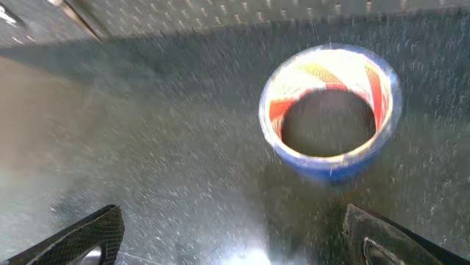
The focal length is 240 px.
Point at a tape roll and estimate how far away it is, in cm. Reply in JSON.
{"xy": [332, 66], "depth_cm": 18.1}
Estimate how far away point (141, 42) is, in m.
0.351
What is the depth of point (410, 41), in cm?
20.4
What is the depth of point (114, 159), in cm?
29.0
